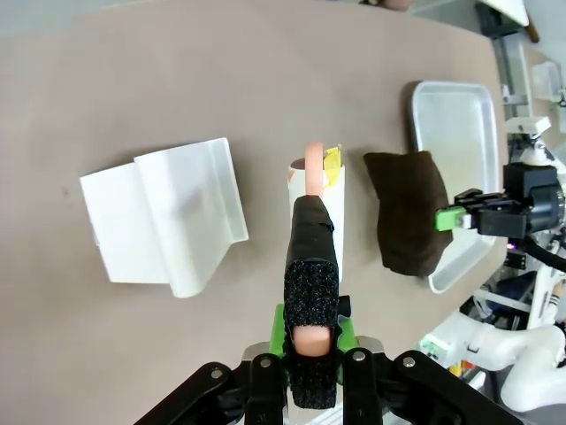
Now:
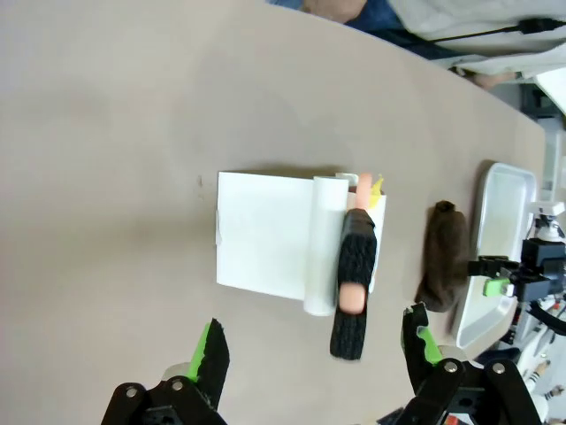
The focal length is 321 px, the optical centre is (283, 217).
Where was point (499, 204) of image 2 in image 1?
[446, 126]
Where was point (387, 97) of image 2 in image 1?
[250, 47]
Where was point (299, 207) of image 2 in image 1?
[138, 191]
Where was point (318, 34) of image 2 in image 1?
[150, 14]
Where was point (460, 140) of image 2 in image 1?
[367, 68]
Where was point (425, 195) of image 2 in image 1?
[334, 137]
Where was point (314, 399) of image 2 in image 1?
hidden
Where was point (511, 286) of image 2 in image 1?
[468, 216]
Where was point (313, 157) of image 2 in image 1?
[172, 134]
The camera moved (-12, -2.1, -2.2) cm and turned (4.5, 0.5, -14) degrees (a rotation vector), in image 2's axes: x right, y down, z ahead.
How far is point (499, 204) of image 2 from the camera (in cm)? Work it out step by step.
In image 1: (446, 126)
Lens distortion: too large to triangulate
Depth by eye ≈ 54.6 cm
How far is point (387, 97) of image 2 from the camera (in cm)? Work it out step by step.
In image 1: (250, 47)
Lens distortion: too large to triangulate
Depth by eye ≈ 34.9 cm
